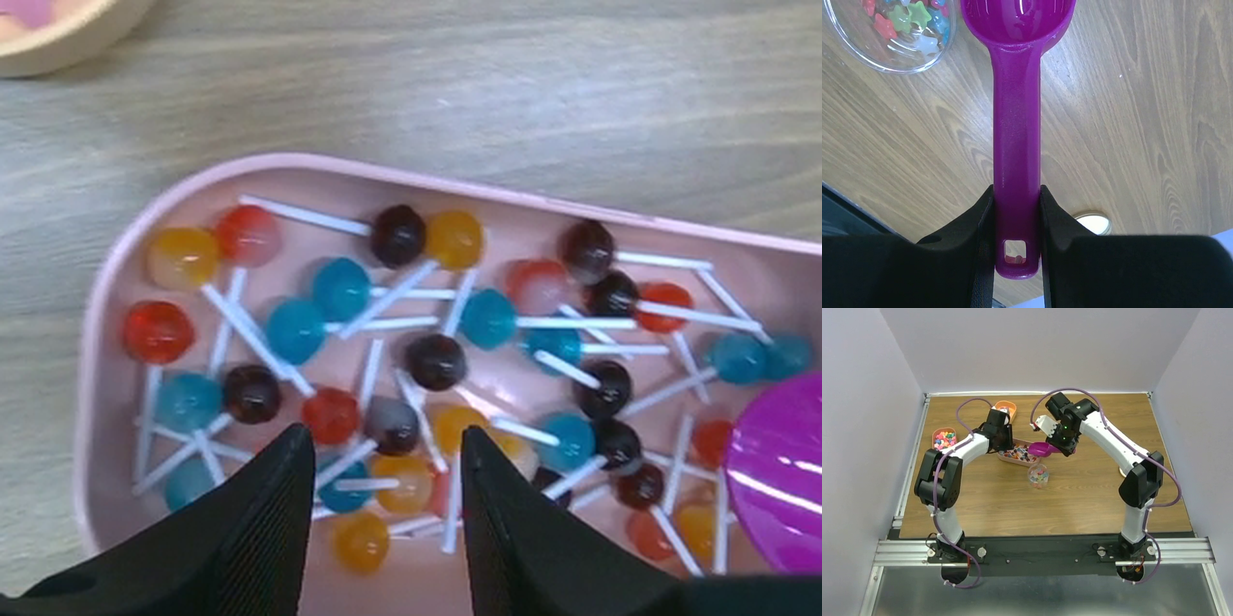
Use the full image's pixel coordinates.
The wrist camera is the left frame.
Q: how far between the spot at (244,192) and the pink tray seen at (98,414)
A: 5.9 cm
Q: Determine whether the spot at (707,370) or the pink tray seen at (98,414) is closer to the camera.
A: the pink tray seen at (98,414)
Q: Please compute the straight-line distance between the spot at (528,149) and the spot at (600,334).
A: 5.2 cm
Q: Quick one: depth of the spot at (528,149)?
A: 19.4 cm
